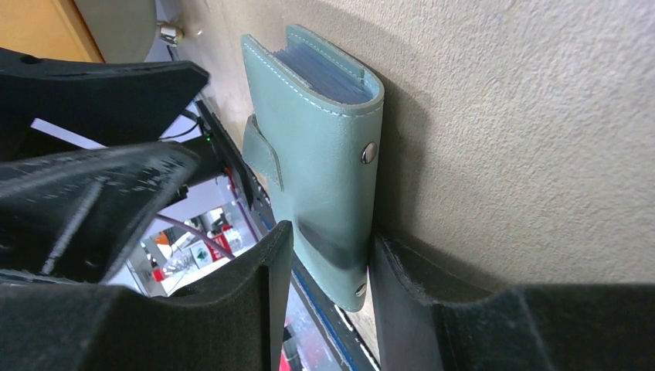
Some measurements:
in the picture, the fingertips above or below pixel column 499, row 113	below
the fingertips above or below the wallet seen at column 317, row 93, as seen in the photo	below
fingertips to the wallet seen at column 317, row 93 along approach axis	5 millimeters
